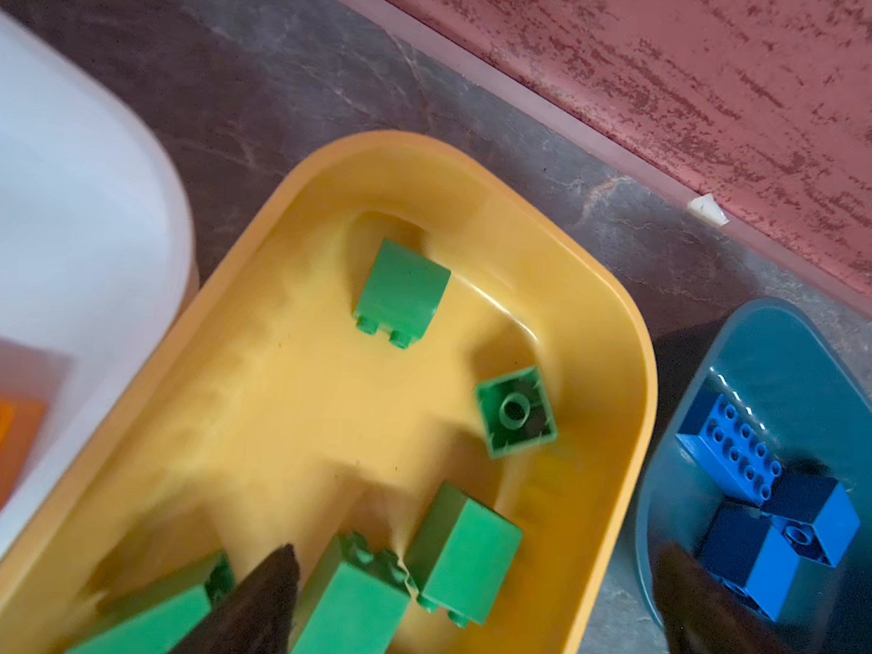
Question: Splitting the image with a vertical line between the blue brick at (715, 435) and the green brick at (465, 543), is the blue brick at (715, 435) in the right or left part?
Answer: Right

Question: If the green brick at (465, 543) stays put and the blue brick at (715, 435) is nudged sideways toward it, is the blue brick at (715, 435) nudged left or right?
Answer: Left

